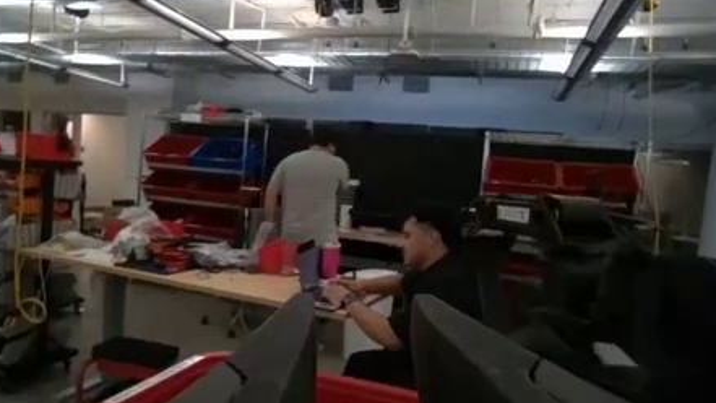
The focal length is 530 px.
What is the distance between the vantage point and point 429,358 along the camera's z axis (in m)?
0.092

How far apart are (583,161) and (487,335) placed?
13.396ft

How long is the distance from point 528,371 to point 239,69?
18.003 feet

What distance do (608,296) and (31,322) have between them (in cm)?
278.4

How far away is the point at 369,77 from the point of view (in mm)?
5163

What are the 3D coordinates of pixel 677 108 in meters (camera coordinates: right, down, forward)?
(2.773, -0.805, 4.838)

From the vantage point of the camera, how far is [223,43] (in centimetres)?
455.4

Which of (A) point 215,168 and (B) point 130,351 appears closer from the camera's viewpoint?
(B) point 130,351

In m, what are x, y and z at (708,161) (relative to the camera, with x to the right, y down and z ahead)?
(3.021, -0.336, 4.795)

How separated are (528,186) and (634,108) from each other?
1726 mm

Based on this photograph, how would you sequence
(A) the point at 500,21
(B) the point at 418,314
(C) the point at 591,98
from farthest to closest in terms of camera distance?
(C) the point at 591,98 → (A) the point at 500,21 → (B) the point at 418,314

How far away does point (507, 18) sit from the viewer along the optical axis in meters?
4.274

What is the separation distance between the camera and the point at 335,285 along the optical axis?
7.369 feet

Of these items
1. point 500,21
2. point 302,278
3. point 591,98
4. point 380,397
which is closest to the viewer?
point 380,397

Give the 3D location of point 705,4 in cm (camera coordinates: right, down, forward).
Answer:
(233.1, -132.4, 379.7)

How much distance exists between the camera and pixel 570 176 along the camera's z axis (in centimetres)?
381.1

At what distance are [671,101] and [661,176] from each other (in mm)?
654

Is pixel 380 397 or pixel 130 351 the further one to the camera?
pixel 130 351

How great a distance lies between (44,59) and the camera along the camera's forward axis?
5012 mm

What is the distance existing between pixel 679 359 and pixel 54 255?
105.26 inches

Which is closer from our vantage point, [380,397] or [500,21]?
[380,397]

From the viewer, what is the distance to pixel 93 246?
101.27 inches

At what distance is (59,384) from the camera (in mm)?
2676
